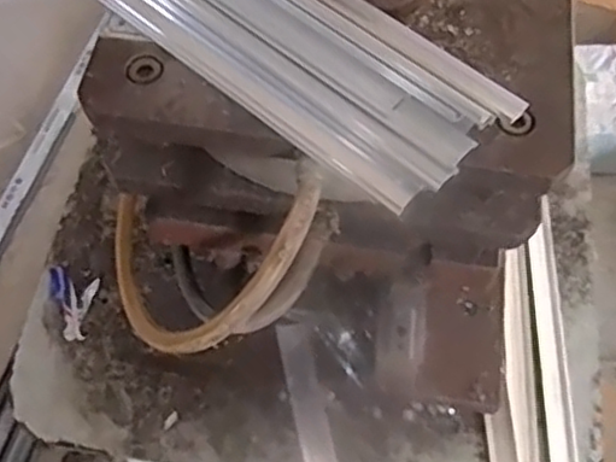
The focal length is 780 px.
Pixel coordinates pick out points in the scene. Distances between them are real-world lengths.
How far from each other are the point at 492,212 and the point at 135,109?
0.181 m

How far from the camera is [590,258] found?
62.3 centimetres

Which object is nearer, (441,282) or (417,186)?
(417,186)

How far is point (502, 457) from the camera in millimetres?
548

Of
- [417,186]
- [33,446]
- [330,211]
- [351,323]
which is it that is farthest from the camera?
[33,446]

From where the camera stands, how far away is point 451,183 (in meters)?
0.393

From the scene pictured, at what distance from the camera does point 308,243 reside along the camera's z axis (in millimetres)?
390

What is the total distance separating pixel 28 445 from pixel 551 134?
1207 millimetres

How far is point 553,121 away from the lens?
0.346 m

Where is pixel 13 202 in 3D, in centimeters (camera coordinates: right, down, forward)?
(-59.3, -5.9, 157.1)

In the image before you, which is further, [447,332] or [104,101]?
[447,332]

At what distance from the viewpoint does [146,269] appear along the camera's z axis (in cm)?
55.2

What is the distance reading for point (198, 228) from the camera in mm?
433

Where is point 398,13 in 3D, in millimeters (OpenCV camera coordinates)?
(43, -104, 367)

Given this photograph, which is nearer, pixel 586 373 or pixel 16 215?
pixel 586 373

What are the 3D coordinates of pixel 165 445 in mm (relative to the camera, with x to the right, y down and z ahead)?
(-98, 146, 552)

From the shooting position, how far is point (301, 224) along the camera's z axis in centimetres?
33.3

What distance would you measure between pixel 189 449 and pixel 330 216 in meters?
0.244

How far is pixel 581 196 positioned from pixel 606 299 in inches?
43.13

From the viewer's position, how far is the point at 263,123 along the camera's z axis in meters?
0.346

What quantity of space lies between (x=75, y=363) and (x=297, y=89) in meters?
0.323

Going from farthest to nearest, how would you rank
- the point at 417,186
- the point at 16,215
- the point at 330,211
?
the point at 16,215 → the point at 330,211 → the point at 417,186

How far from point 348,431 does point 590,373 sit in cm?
17.8
